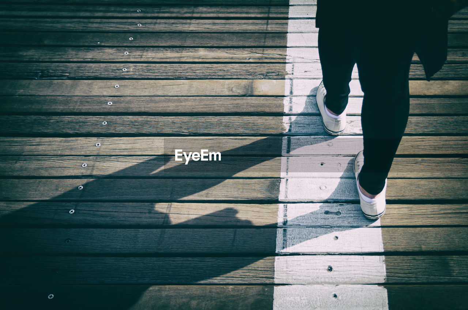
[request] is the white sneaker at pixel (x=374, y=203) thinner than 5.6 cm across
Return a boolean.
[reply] False
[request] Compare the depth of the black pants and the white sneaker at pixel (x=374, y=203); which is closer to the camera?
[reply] The black pants, by the look of it.
